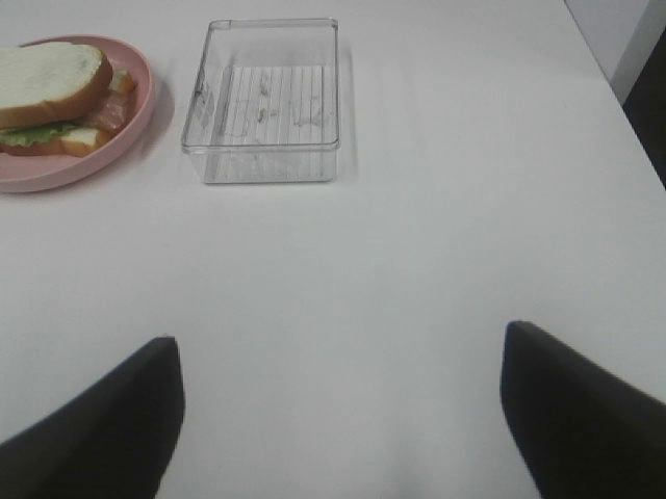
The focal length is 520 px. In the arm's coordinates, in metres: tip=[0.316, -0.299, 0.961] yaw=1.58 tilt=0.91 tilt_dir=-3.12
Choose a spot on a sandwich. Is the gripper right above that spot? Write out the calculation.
Sandwich: at (66, 101)
Going straight down, the gripper lands at: (340, 497)
Gap right in the picture: about -0.232 m
Gap up in the picture: about 0.307 m
Picture right, in the arm's axes = (cos(yaw), sin(yaw)) = (cos(1.58), sin(1.58)) = (-0.009, 1.000)
Picture up, in the arm's axes = (-sin(yaw), cos(yaw)) = (-1.000, -0.009)
Move = gap right * picture right + gap up * picture up = -0.232 * (-0.009, 1.000) + 0.307 * (-1.000, -0.009) = (-0.305, -0.235) m
New position = tip + move = (0.316, -0.299) + (-0.305, -0.235) = (0.011, -0.534) m
Length of the move = sqrt((-0.305)^2 + (-0.235)^2) = 0.385 m
Lined up (within 0.02 m)? 0.385 >= 0.02, so no
